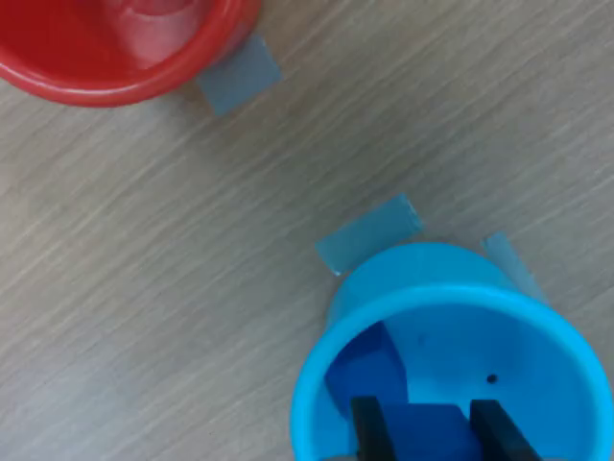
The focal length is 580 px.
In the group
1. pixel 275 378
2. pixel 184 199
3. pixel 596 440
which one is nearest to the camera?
pixel 596 440

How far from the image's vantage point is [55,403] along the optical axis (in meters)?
0.283

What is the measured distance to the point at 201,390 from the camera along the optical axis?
0.274 metres

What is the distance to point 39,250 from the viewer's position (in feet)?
0.856

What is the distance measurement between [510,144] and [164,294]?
159 millimetres

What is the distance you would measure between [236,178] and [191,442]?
0.131 m

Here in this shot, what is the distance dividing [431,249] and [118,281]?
13.7 cm

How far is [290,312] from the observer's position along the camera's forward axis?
0.259 meters

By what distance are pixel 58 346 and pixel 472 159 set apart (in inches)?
7.96

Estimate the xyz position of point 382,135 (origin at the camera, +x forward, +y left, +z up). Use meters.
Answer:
(0.234, -0.030, 0.039)

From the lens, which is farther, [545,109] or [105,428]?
[105,428]

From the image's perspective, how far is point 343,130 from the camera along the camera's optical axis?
0.235 meters

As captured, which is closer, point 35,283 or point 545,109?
point 545,109

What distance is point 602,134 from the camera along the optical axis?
22.7 cm

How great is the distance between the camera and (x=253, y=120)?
0.237 meters

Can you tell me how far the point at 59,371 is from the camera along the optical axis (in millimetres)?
277

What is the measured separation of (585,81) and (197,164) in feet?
0.507

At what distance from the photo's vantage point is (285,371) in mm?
267

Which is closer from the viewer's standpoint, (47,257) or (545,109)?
(545,109)

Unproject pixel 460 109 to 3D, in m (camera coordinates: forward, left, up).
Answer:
(0.229, -0.060, 0.048)

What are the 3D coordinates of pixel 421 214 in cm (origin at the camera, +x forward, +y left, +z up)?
(24.2, -4.8, 0.7)

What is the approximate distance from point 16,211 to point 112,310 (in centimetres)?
5.9

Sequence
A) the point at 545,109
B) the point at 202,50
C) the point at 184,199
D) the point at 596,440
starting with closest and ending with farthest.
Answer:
1. the point at 202,50
2. the point at 596,440
3. the point at 545,109
4. the point at 184,199
